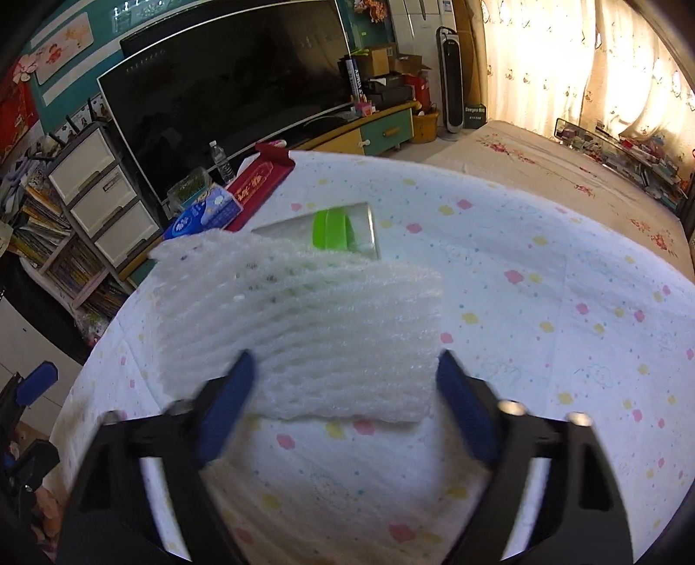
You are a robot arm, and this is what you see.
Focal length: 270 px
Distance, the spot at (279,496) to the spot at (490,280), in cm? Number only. 15.5
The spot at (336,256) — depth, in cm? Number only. 9.7
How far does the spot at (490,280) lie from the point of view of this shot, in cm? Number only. 13.4
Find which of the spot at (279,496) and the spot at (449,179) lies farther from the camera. spot at (449,179)
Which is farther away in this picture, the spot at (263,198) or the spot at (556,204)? spot at (263,198)
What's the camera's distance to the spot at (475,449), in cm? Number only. 6.5
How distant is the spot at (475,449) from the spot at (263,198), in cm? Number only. 23.3
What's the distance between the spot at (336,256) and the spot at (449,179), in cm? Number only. 12.4
